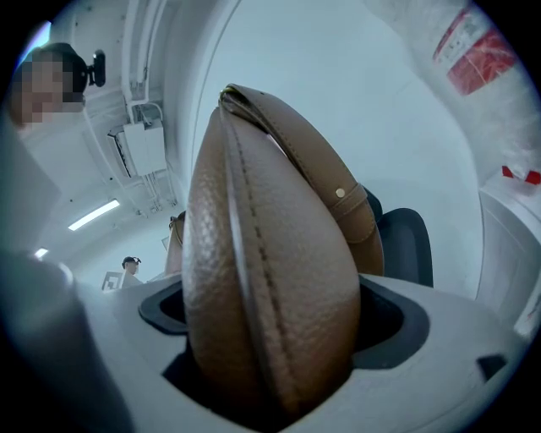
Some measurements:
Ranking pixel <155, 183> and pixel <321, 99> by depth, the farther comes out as pixel <155, 183>.
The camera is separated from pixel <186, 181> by 6.0 feet.
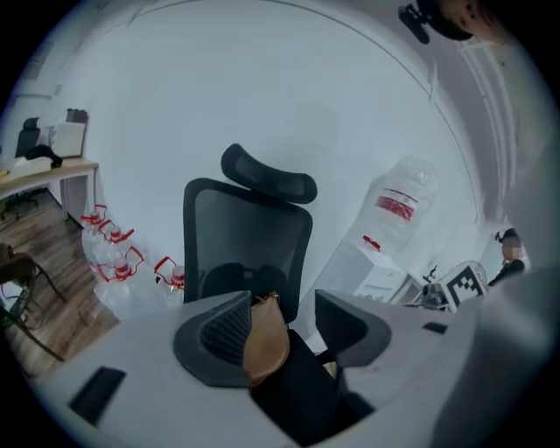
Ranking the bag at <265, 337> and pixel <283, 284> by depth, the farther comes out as pixel <283, 284>.
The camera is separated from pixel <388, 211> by 1.7 feet.
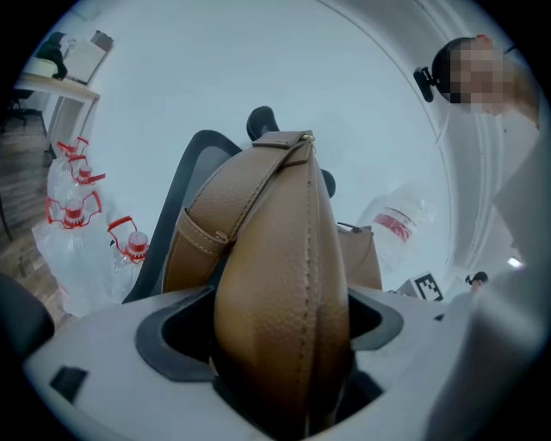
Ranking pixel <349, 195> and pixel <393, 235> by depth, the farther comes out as pixel <349, 195>.
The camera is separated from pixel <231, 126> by 1.3 feet.
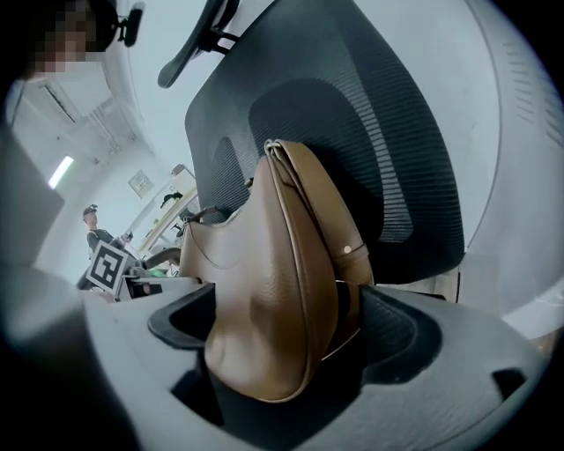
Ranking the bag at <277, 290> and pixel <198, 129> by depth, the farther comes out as pixel <198, 129>.
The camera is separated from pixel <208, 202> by 0.9 feet.
